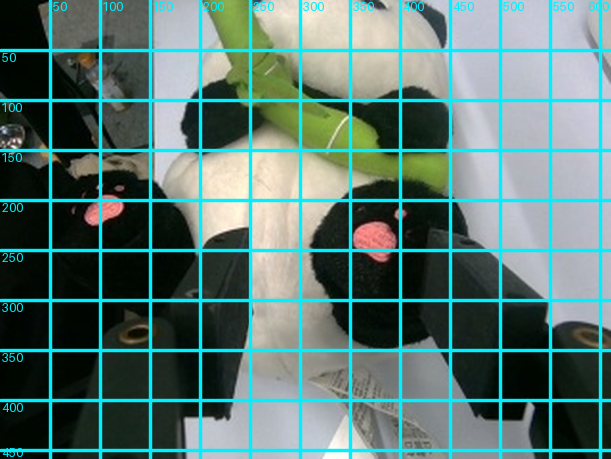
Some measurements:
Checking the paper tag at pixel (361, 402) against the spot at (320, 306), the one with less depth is the spot at (320, 306).
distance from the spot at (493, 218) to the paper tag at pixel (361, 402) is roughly 13 cm
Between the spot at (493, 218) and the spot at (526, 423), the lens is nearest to the spot at (526, 423).
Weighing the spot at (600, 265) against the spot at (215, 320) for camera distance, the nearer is the spot at (215, 320).
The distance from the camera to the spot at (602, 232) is 24 cm.
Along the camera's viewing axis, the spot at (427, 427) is 21 cm out.
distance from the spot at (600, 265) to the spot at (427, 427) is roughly 13 cm
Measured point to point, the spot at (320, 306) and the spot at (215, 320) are 9 cm apart.
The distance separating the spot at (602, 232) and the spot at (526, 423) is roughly 12 cm.
